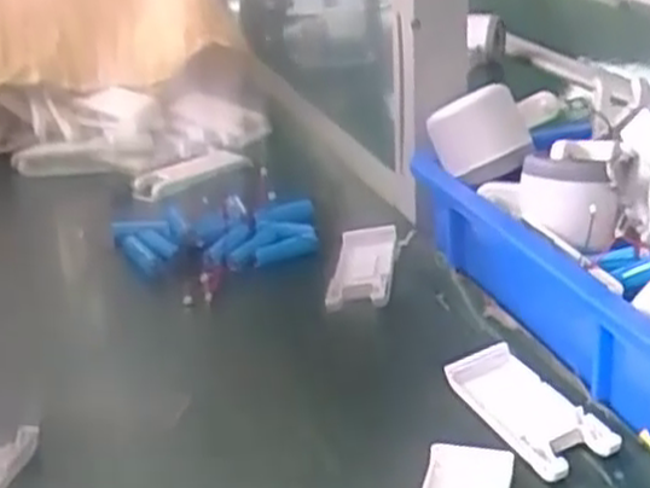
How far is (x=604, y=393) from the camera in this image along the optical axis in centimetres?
45.9

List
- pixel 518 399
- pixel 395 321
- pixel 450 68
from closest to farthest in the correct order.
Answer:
1. pixel 518 399
2. pixel 395 321
3. pixel 450 68

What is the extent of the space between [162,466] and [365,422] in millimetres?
103

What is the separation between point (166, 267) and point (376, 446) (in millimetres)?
266

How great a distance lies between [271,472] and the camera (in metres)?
0.444

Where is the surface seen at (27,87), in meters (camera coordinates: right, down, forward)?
(-0.287, -0.150, 0.913)

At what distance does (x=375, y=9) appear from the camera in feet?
4.369

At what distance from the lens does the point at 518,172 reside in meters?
0.571

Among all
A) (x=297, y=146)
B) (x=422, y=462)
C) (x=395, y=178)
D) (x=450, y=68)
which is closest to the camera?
(x=422, y=462)

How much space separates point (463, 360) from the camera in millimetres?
508

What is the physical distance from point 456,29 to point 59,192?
1.262 feet

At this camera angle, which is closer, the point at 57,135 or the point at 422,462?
the point at 422,462

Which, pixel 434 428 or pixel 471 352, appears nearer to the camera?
pixel 434 428

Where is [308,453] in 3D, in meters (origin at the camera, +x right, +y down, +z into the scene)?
(-0.008, 0.102, 0.450)

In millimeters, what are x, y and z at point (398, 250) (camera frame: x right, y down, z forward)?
(52, 5, 664)

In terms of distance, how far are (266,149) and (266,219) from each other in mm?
169

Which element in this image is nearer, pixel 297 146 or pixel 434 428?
pixel 434 428

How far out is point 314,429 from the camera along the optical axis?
0.468 metres

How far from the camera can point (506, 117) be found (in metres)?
0.616

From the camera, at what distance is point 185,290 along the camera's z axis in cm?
63.2

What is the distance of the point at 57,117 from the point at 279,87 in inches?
9.54

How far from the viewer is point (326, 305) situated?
597 mm

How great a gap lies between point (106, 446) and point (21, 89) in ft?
1.748
